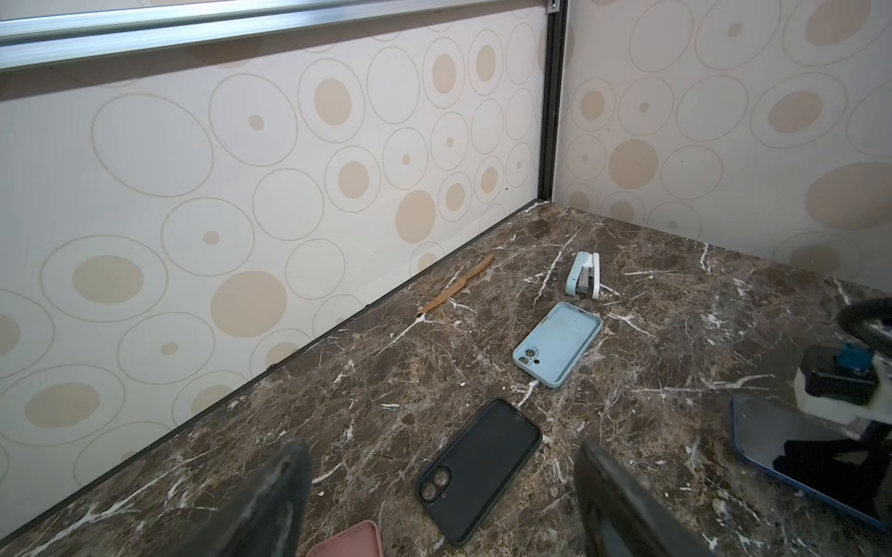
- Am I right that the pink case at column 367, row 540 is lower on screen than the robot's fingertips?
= yes
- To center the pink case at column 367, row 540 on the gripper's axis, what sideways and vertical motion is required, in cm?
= 7.3 to the left, 27.3 down
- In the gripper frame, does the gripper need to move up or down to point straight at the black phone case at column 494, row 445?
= down
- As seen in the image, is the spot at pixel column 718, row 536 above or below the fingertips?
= below
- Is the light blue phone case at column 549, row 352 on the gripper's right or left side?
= right
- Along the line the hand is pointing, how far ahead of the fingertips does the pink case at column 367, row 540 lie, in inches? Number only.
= 4.3
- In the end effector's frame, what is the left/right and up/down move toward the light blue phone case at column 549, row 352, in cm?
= 16.2 to the right, 20.9 down
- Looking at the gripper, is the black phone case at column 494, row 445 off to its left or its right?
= right
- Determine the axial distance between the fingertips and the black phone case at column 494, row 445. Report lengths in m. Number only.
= 0.184
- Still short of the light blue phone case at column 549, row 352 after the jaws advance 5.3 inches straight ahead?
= yes
